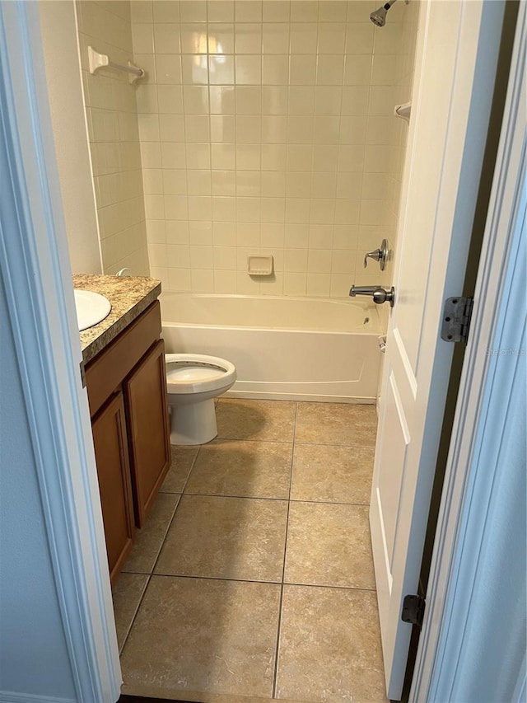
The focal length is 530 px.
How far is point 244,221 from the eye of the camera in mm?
3357

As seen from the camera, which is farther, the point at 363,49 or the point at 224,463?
the point at 363,49

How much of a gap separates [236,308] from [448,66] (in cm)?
254

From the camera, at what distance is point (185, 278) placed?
353 cm

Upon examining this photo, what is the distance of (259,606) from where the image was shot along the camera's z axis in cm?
170

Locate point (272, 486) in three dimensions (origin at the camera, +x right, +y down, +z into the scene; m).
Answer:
(0.04, 0.58, 2.29)

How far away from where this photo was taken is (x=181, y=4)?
2953 millimetres

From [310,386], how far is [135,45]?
2193mm

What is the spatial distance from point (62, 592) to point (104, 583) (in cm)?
11

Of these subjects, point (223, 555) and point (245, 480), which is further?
point (245, 480)

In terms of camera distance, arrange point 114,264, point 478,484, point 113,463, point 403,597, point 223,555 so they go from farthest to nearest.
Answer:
point 114,264
point 223,555
point 113,463
point 403,597
point 478,484

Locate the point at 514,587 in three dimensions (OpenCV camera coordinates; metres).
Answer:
(0.49, 0.46, 1.04)

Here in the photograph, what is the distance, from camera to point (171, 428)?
8.57ft

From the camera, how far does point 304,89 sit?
3.06 m

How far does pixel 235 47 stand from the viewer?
3014 millimetres

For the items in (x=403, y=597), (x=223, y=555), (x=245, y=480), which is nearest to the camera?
(x=403, y=597)

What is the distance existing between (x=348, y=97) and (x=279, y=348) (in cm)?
149

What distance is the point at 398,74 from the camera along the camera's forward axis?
286 centimetres

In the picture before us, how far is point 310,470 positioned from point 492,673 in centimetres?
131

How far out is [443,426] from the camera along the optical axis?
1128 millimetres

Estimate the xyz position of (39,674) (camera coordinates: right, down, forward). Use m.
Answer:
(-0.55, 0.79, 1.30)

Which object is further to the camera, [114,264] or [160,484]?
[114,264]

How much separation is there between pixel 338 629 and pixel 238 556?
0.44m
